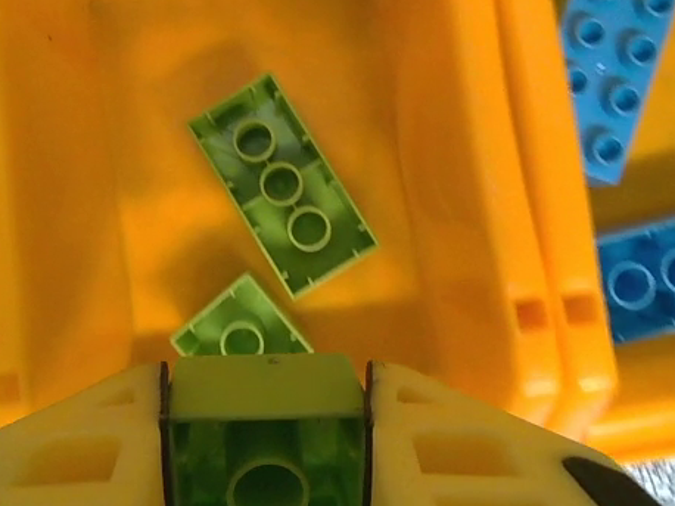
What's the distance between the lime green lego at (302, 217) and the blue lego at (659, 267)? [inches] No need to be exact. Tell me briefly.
About 4 in, straight-line.

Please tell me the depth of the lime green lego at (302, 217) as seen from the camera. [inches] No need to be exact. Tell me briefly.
Its depth is about 7 in.

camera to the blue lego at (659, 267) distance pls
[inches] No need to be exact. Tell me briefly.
The blue lego at (659, 267) sits about 7 in away.

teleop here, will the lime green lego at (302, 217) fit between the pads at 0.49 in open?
no

